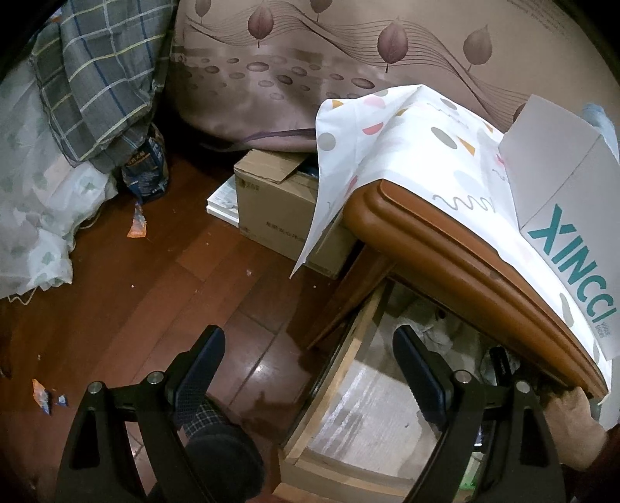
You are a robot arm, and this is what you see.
What's the depth of point (155, 261) in this frame?
1) 22.4 inches
2) 56.8 inches
3) 35.7 inches
4) 90.5 inches
1)
What's the depth of point (490, 177) in this frame?
1) 3.0 inches
2) 6.5 inches
2)
What's the depth of the brown carton @ (279, 205) in this frame?
1) 33.7 inches
2) 19.4 inches
2)
What's the depth of the white cloth @ (391, 139) in this frame?
1) 3.1 inches
2) 6.2 inches
2)
What's the depth of the dark blue bag @ (145, 170) in this frame?
1) 22.6 inches
2) 11.9 inches
1)
